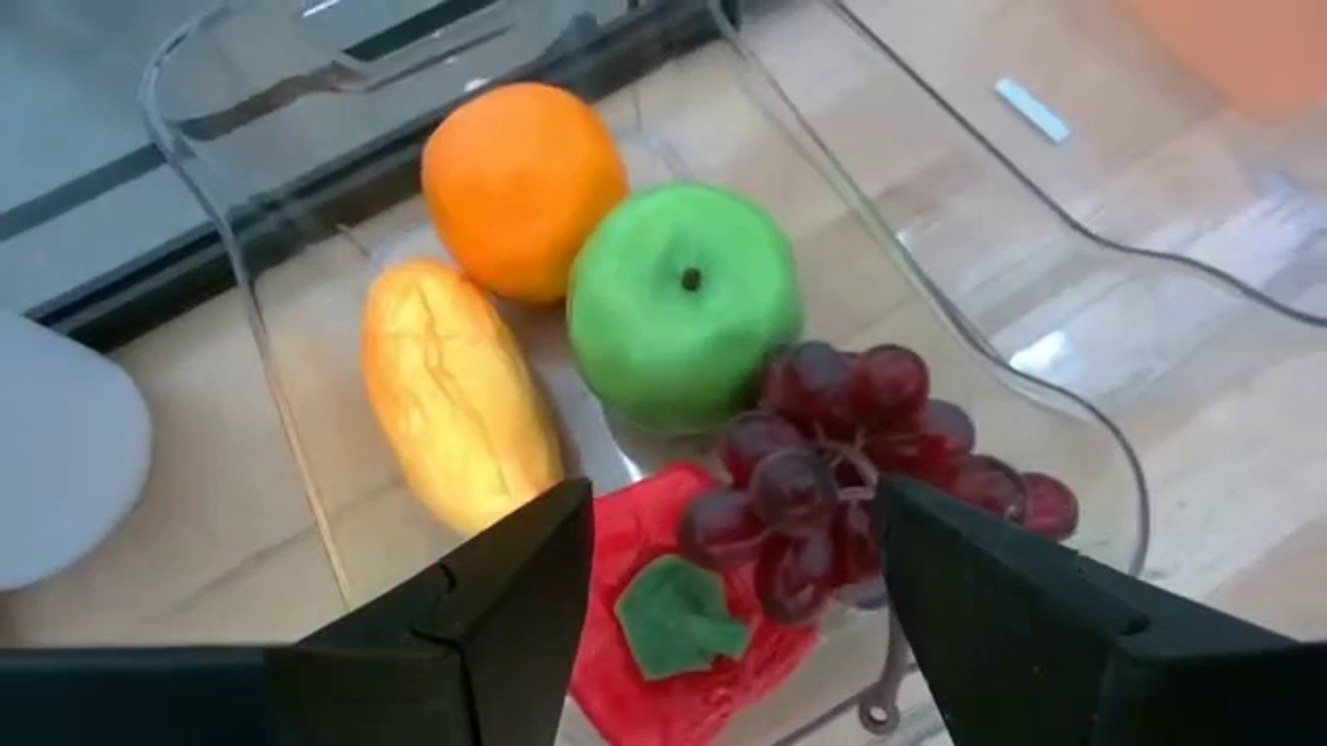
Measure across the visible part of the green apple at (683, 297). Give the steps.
Physical span ≈ 7.8 cm
Edges: (598, 397), (760, 208)
Span in pixels = √((760 − 598)² + (397 − 208)²) = 249 px
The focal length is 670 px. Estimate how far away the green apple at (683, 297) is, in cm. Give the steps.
Depth = focal length × physical span / span in pixels = 670 × 7.8 / 249 = 21.0 cm
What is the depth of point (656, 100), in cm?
31.4
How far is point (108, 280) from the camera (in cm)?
27.7
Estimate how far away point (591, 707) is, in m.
0.163
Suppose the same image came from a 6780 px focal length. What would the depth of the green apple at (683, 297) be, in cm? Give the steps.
Depth = focal length × physical span / span in pixels = 6780 × 7.8 / 249 = 212.4 cm
